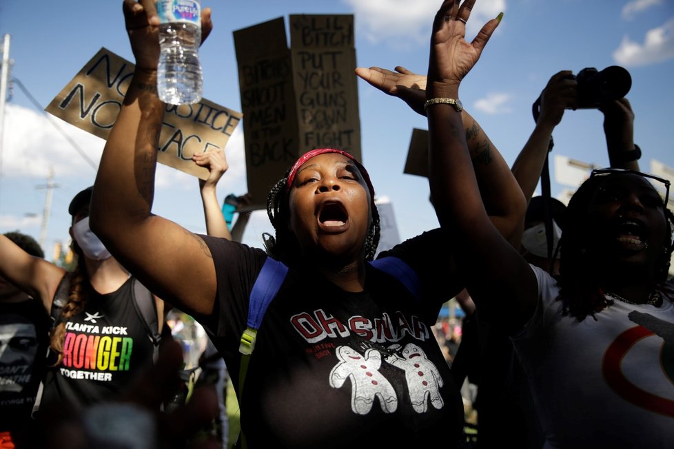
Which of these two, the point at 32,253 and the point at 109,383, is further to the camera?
the point at 32,253

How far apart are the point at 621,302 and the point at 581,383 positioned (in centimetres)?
31

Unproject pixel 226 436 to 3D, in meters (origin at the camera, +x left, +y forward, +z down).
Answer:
(1.18, 5.54, 2.26)

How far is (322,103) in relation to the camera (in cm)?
361

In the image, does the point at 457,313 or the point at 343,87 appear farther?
the point at 457,313

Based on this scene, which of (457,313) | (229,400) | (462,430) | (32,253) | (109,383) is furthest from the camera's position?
(457,313)

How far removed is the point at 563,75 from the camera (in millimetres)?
2264

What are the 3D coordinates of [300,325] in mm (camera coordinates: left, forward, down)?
(103, 1482, 288)

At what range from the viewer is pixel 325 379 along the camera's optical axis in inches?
54.4

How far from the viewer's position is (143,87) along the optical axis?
1344 mm

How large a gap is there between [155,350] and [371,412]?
1627 mm

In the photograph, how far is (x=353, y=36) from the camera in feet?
12.2

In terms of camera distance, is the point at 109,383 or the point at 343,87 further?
the point at 343,87

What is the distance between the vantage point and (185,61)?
5.42 ft

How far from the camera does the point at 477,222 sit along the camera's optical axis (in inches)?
54.4

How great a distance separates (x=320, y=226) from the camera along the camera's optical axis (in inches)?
66.9

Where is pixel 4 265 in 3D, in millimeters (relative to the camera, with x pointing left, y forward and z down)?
(1724, 2695, 213)

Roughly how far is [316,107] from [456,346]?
9.28 metres

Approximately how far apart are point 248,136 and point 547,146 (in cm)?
216

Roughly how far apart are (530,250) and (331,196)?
5.61ft

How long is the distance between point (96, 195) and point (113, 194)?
0.14ft

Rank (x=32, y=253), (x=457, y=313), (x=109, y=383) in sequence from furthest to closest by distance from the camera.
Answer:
1. (x=457, y=313)
2. (x=32, y=253)
3. (x=109, y=383)

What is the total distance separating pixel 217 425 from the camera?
17.6 ft
